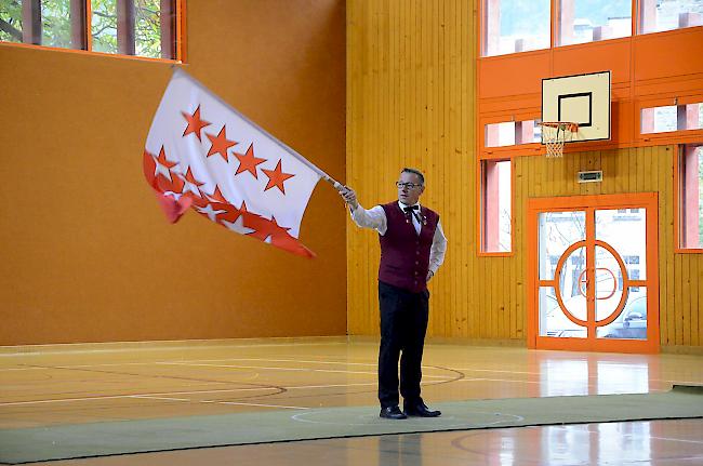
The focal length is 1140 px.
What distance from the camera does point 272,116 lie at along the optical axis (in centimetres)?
2150

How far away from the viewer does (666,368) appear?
15.0 metres

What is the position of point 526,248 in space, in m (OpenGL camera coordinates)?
(3.06, -0.27, -19.97)

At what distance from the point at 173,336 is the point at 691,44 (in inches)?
393

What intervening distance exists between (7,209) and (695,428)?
1344 centimetres

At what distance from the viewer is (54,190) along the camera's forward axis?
19047mm

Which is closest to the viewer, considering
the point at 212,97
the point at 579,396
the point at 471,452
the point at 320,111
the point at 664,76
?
the point at 471,452

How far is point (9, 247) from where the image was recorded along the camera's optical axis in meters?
18.5

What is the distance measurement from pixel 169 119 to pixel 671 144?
11692mm

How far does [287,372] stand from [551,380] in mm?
3404

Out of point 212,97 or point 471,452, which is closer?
point 471,452

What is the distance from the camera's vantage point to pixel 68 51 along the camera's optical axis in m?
19.3

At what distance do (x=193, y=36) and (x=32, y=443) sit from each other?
46.9 ft

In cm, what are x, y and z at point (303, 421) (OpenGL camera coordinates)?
(-35, -138, -838)

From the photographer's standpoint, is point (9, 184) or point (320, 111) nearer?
point (9, 184)

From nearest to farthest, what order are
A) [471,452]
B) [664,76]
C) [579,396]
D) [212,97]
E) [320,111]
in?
[471,452] → [212,97] → [579,396] → [664,76] → [320,111]

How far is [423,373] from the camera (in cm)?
1408

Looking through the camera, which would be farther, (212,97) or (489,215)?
(489,215)

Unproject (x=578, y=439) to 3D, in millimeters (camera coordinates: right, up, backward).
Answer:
(1435, -1308, -7223)

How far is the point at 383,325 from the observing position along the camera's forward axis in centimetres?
864

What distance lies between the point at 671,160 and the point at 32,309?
1059 centimetres

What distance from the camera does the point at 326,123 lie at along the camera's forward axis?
22250 millimetres

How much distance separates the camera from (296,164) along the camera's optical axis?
8719 millimetres
